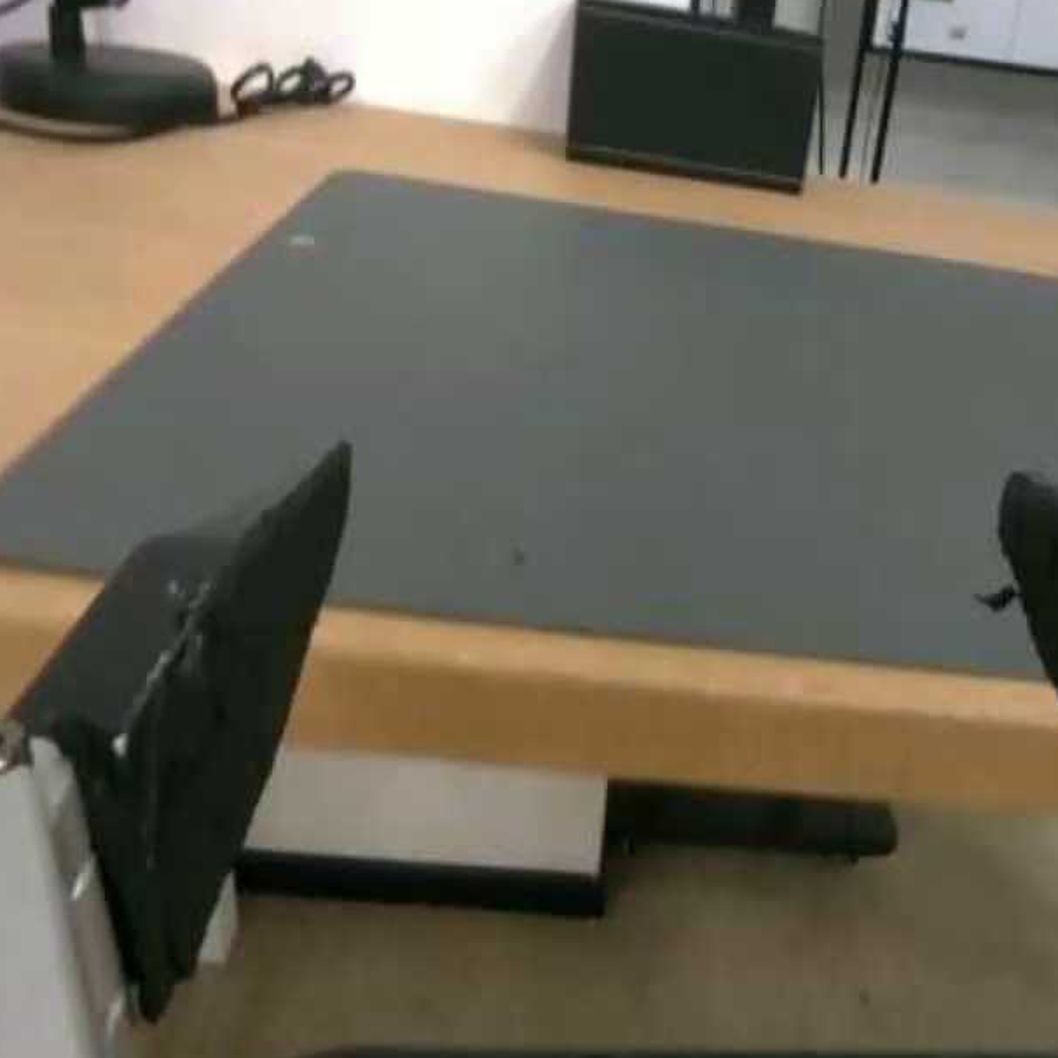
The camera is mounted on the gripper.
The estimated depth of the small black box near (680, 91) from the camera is 68.7 centimetres.
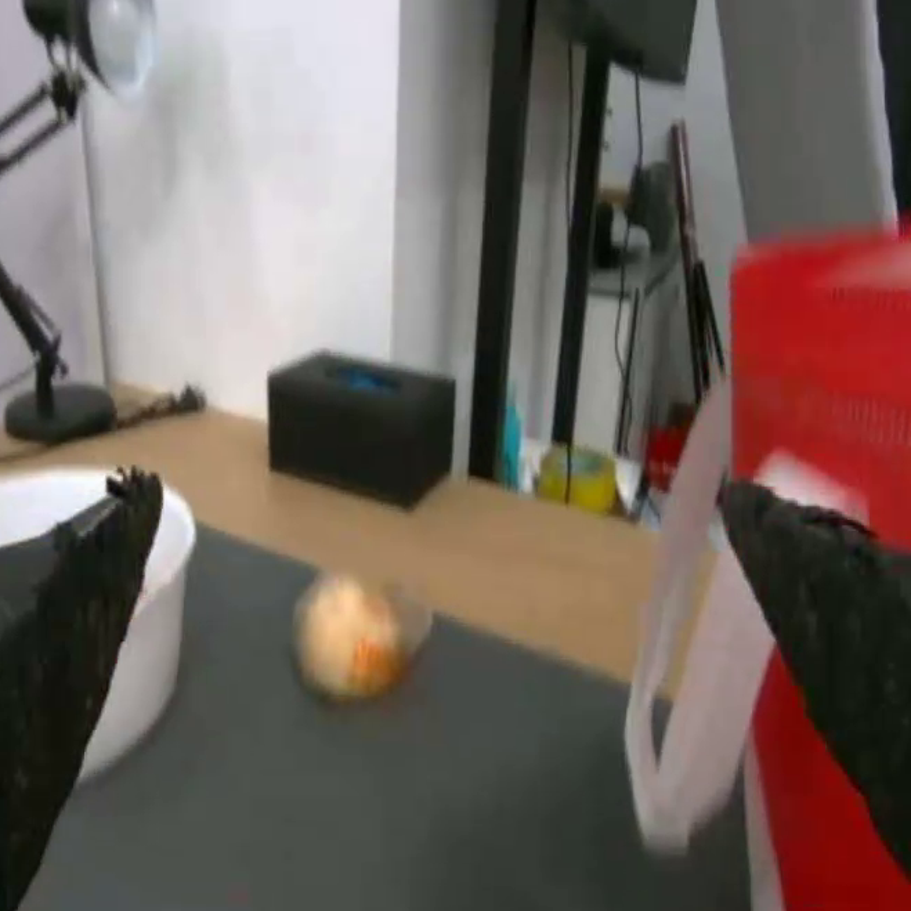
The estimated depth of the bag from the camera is 15.5 centimetres.
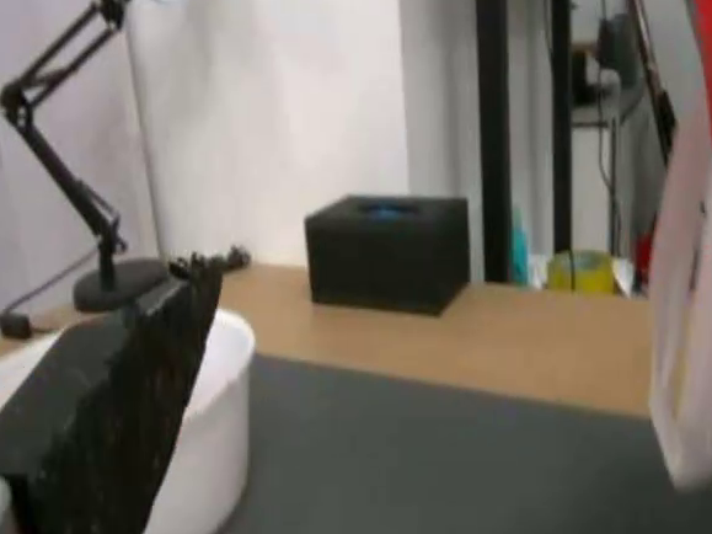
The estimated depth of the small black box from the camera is 79.5 centimetres.
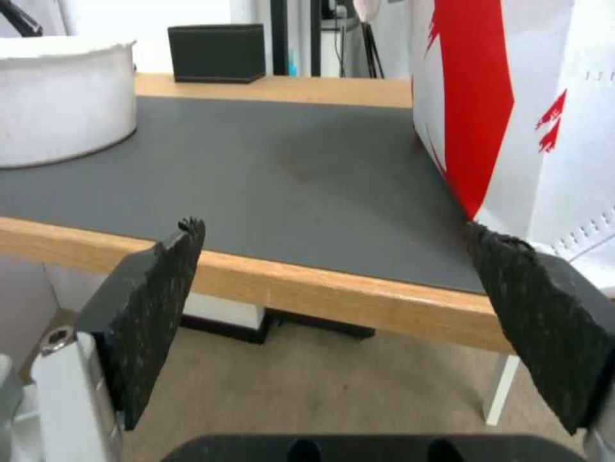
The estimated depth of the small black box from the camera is 73.9 centimetres.
